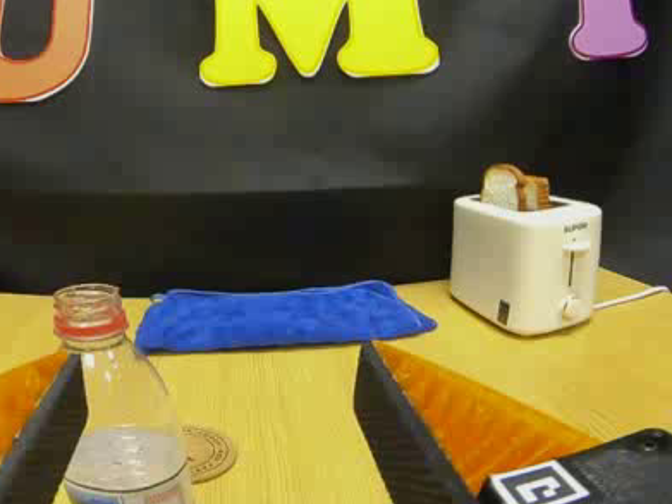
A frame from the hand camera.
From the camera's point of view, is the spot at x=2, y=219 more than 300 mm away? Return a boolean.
true
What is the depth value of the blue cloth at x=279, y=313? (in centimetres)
63.3
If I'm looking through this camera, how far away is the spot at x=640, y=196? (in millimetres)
753
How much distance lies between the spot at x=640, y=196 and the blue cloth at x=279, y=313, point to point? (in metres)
0.567
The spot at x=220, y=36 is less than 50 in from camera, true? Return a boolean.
true
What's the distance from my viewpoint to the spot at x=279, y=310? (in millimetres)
643
